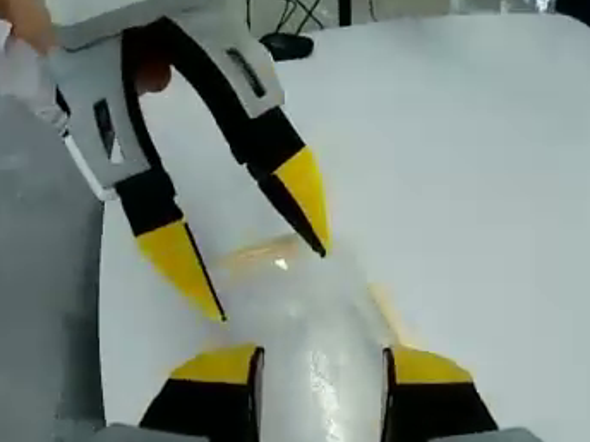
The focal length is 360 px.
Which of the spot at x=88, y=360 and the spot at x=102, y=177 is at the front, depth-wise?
The spot at x=102, y=177, by the look of it.

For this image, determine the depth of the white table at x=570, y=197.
Roughly 319 mm from the viewpoint.

